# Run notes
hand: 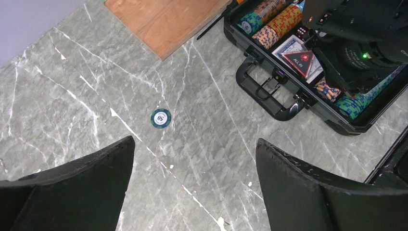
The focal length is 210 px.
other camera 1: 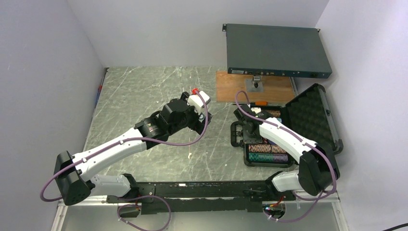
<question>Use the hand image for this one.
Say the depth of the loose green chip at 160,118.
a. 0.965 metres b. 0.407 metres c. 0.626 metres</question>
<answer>b</answer>
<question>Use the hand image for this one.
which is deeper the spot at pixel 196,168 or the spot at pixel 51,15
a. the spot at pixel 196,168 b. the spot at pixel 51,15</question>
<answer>b</answer>
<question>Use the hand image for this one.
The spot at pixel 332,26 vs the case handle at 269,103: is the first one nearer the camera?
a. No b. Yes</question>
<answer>b</answer>
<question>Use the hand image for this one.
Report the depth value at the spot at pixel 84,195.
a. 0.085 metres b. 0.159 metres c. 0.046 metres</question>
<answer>a</answer>
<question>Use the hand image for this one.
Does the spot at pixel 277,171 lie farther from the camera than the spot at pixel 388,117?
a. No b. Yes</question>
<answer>a</answer>
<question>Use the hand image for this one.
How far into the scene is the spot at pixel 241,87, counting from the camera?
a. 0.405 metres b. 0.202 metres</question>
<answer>a</answer>
